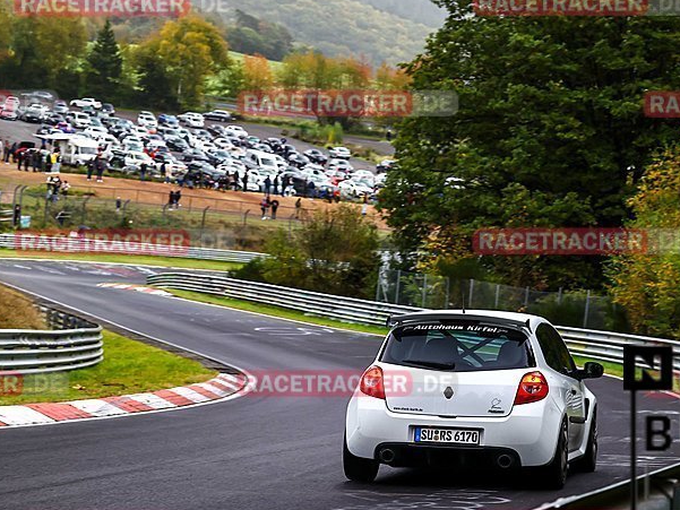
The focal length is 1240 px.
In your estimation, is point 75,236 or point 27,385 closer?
point 27,385

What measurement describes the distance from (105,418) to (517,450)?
26.2ft

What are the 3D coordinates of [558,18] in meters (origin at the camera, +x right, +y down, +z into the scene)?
(7.60, -8.22, 43.26)

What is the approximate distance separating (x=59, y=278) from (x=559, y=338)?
42416 mm

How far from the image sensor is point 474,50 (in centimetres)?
4662

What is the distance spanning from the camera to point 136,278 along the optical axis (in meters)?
60.0

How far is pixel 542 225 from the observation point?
41.1m

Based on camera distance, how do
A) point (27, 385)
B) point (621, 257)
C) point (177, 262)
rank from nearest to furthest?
point (27, 385) → point (621, 257) → point (177, 262)

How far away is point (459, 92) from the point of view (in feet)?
148

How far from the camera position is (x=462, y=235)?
43167 mm

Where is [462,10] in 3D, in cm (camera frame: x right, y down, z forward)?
(466, -932, 4749)

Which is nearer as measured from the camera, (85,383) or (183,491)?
(183,491)

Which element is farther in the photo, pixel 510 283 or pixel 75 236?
pixel 75 236

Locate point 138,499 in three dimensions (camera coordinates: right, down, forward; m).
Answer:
(-1.55, 1.88, 9.56)

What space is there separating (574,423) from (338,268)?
3661cm

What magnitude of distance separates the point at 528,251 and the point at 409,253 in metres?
5.79

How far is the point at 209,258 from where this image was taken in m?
76.0

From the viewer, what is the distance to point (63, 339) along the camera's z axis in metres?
21.4

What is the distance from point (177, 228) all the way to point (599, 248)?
41198mm

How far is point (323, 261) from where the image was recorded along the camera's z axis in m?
48.3

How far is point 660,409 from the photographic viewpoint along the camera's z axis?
21.6 m

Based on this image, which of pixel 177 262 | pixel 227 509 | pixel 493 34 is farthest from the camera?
pixel 177 262

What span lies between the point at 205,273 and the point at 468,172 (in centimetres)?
2362
